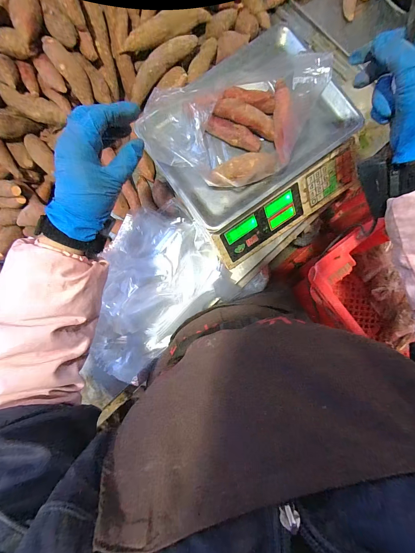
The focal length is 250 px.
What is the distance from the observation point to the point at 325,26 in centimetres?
53.5

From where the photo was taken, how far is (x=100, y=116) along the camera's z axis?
0.237 m

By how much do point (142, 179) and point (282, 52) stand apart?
34.1 cm

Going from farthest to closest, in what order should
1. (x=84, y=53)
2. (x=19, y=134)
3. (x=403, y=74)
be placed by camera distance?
(x=19, y=134) > (x=84, y=53) > (x=403, y=74)

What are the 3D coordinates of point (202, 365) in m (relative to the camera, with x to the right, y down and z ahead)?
(-0.005, 0.080, 0.226)

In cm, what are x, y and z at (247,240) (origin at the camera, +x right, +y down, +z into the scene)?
(8.1, -7.2, 50.3)

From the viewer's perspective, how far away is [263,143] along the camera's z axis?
1.453 feet

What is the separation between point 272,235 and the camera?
1.708ft

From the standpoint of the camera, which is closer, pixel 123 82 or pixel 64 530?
pixel 64 530

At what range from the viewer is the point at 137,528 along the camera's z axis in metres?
0.140

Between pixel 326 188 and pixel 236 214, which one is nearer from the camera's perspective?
pixel 236 214

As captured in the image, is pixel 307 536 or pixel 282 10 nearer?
pixel 307 536

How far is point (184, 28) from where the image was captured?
444 millimetres

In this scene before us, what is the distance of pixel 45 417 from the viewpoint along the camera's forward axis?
228 millimetres

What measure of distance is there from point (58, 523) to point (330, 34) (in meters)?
0.844

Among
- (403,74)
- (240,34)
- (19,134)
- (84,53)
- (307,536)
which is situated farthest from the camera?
(240,34)

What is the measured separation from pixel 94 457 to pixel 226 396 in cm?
10.9

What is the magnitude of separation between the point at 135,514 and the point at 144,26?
62.7cm

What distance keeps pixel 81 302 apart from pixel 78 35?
0.434 m

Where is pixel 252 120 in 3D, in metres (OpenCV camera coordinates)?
(0.075, -0.257, 0.412)

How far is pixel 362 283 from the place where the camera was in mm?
736

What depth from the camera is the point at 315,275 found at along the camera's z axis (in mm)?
440

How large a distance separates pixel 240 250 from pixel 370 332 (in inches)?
20.85
